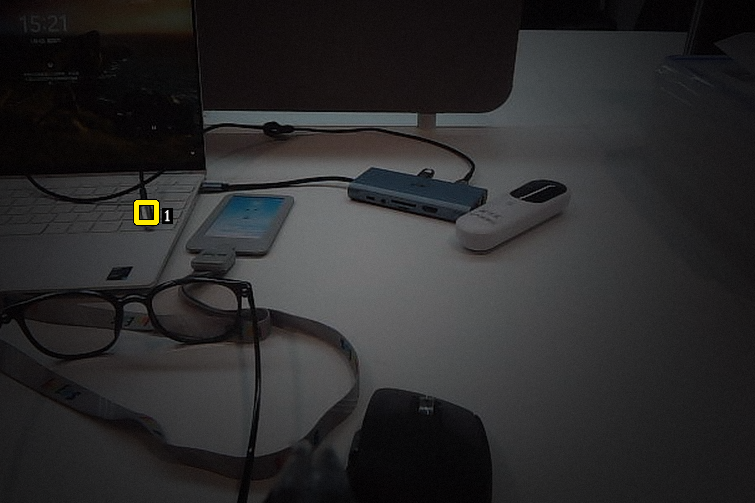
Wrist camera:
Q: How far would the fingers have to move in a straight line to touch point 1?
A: 435 millimetres
